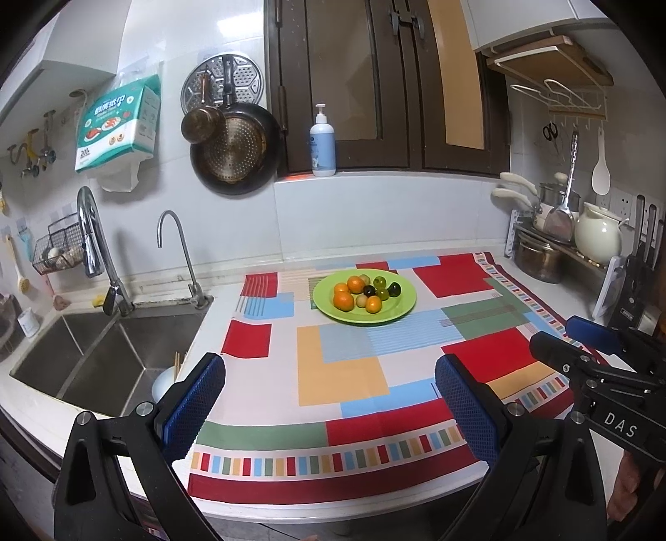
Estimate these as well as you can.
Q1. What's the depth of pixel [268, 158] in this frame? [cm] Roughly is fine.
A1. It's roughly 51 cm from the lens.

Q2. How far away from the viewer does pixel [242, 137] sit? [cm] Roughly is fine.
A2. Maybe 47 cm.

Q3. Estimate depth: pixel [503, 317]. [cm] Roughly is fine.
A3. About 44 cm from the camera.

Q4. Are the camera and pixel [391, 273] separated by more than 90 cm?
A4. No

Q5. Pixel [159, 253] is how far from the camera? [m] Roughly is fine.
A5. Depth: 0.61 m.

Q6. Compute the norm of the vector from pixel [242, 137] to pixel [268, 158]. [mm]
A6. They're about 78 mm apart.

